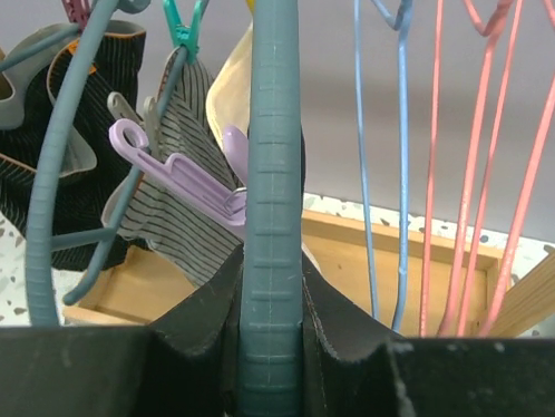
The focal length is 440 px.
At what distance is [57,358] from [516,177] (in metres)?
0.643

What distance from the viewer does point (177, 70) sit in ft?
0.958

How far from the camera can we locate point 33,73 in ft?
1.191

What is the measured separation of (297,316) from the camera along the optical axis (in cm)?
9.0

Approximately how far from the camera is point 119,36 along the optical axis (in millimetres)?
404

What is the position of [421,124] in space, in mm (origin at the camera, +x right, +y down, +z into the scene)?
(184, -107, 557)

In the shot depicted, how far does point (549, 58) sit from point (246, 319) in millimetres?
476

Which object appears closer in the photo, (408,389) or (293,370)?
(408,389)

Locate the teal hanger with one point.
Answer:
(274, 129)

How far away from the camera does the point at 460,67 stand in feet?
1.552

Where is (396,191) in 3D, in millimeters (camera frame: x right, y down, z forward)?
(183, -27, 676)

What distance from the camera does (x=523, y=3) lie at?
0.403 m

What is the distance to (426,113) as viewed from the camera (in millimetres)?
540

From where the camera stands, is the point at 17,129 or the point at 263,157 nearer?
the point at 263,157

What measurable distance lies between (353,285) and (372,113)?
0.247m

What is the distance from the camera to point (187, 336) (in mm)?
75

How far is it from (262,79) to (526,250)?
685mm

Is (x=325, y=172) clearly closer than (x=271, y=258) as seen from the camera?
No
